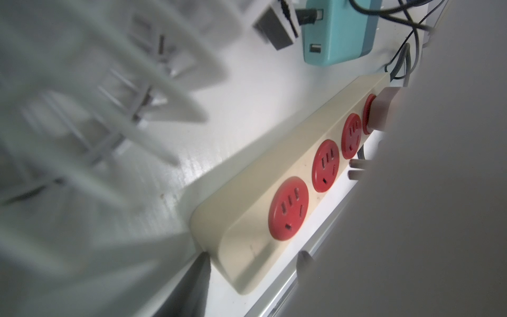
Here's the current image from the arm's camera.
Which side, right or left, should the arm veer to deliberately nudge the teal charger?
right
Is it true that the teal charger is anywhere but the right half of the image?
no
